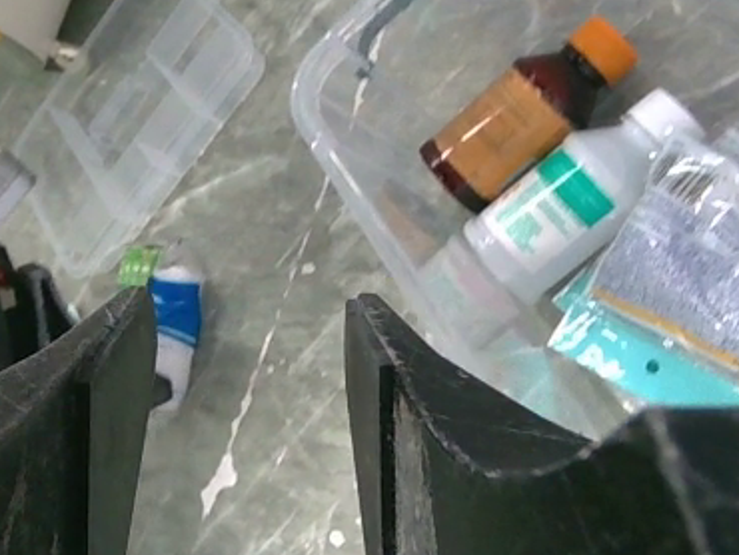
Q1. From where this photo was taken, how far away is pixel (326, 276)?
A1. Looks like 17.2 in.

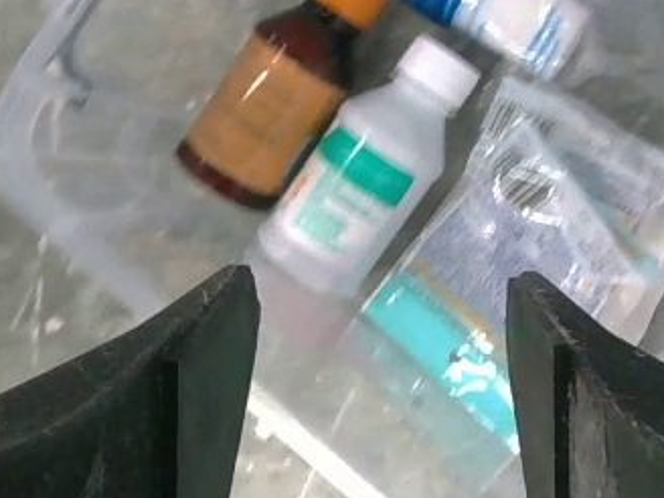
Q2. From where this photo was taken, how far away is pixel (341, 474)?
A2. Looks like 13.6 in.

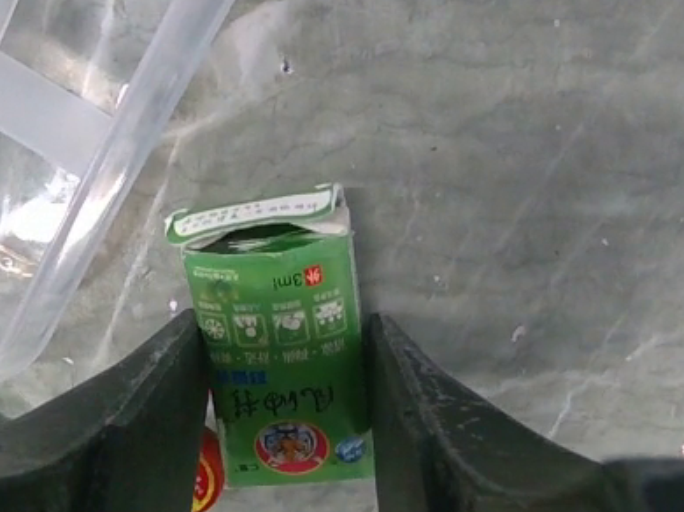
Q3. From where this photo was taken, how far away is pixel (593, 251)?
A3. Looks like 5.7 in.

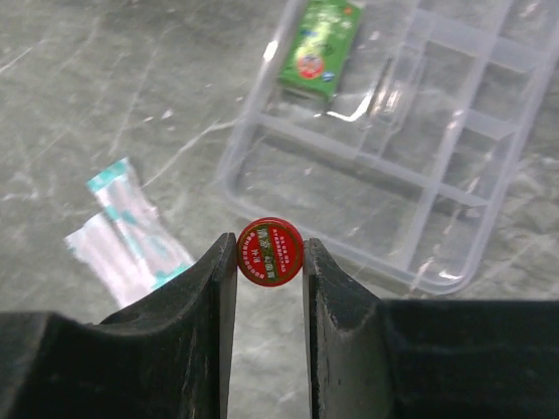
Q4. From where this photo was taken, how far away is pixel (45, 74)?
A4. Looks like 10.7 in.

